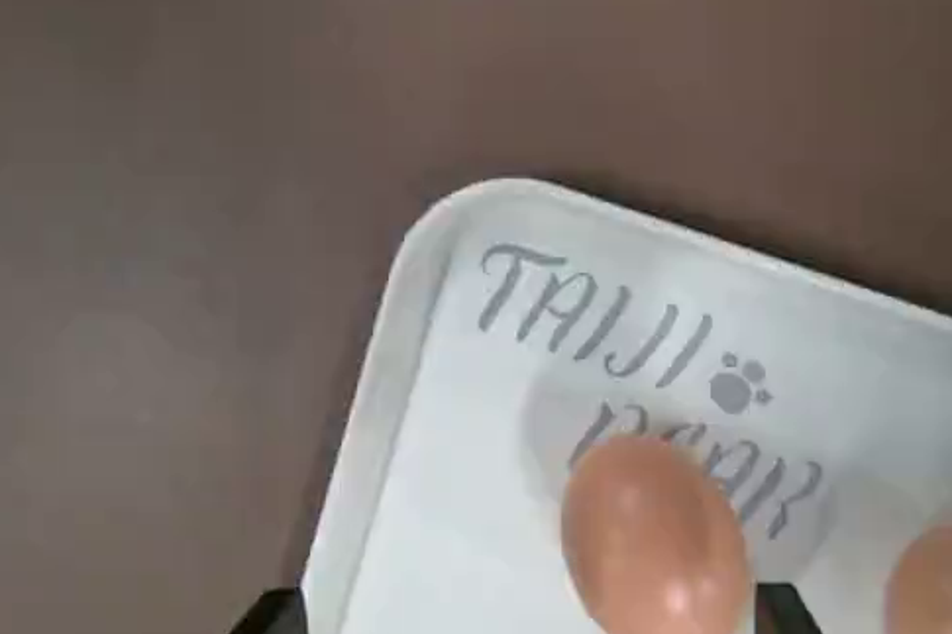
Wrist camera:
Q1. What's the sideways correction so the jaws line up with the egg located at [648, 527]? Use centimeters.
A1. Roughly 2.4 cm to the right.

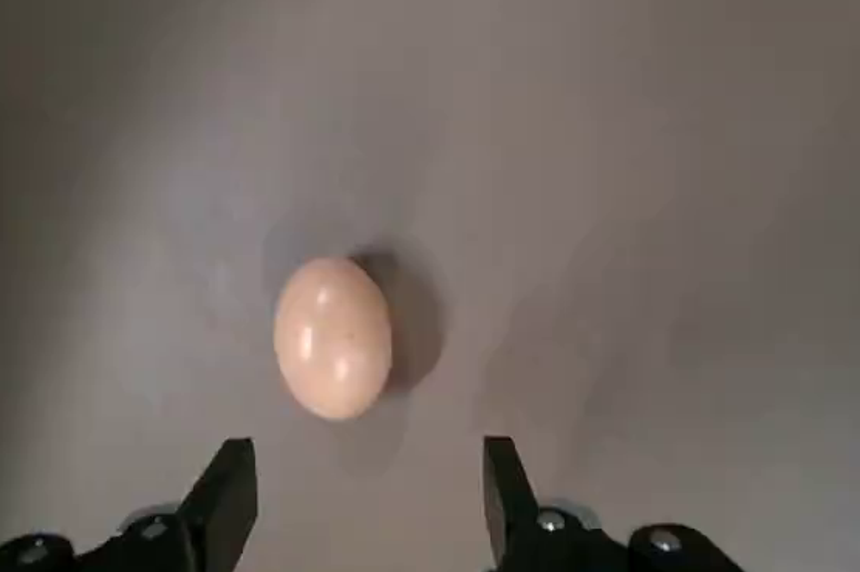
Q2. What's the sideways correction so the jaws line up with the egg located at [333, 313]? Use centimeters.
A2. Roughly 1.7 cm to the left.

